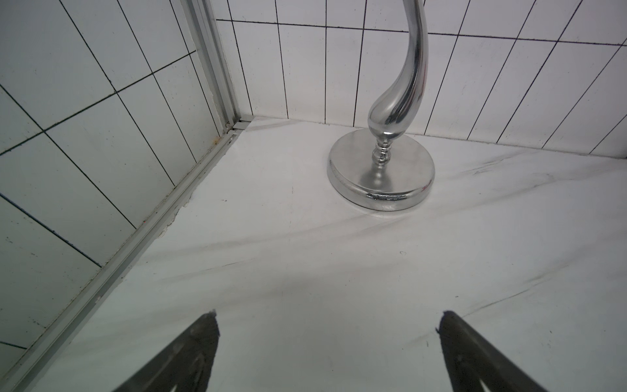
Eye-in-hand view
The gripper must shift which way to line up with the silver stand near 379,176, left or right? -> Right
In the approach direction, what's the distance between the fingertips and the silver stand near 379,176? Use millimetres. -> 190 millimetres
